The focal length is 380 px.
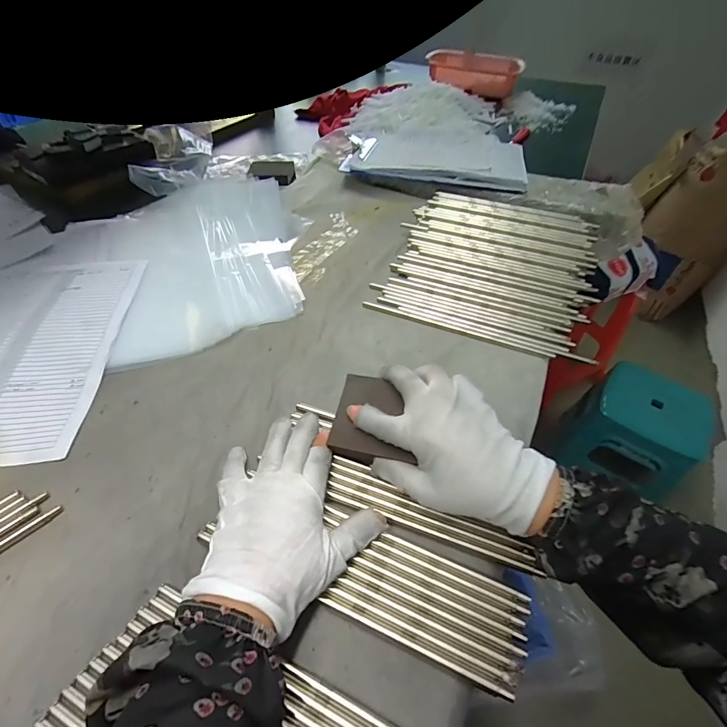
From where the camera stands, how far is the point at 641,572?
0.23m

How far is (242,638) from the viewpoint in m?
0.19

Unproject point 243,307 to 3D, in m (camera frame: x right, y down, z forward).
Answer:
(-0.146, -0.067, 0.458)

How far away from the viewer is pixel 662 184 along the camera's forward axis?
1693 mm

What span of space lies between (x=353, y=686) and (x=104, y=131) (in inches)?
36.00

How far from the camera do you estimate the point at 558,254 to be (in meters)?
0.52

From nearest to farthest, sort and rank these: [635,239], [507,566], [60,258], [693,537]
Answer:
1. [693,537]
2. [507,566]
3. [60,258]
4. [635,239]

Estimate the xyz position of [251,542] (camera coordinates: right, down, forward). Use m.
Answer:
(-0.071, 0.113, 0.238)

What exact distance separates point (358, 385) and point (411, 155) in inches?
21.04

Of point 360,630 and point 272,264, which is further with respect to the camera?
point 272,264

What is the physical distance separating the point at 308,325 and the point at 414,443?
22.7 centimetres

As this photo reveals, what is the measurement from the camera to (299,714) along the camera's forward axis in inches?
8.40

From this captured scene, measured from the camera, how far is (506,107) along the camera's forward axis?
3.666ft

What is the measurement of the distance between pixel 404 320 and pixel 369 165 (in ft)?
1.16

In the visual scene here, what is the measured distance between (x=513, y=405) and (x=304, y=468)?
220mm

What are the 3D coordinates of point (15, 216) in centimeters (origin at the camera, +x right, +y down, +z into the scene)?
(-55.8, -23.6, 60.4)

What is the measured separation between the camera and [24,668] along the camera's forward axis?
9.05 inches

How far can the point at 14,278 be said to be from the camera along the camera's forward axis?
19.24 inches

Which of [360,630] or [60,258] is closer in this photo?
[360,630]

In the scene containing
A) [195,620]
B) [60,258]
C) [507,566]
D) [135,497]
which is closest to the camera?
[195,620]

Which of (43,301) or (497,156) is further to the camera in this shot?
(497,156)

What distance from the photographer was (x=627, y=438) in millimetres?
931

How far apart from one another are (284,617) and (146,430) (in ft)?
0.71
